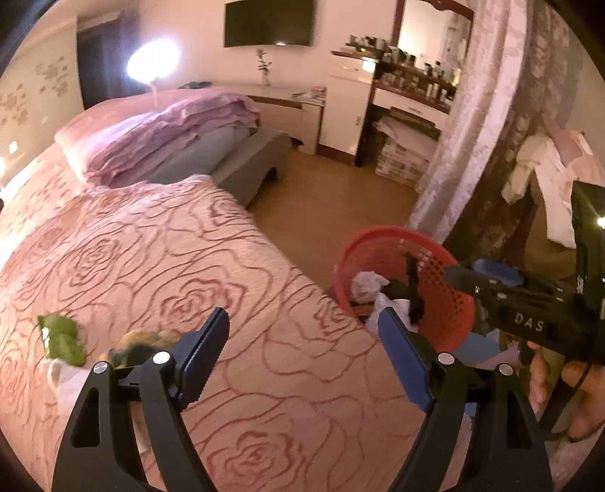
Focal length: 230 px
depth to pixel 215,151 (millimetres): 876
depth at pixel 187,201 (millimetres): 265
more distant: pixel 225,135 or pixel 442,87: pixel 442,87
estimated depth of pixel 209,158 (millimetres): 863
closer one (pixel 211,326, pixel 204,431): pixel 211,326
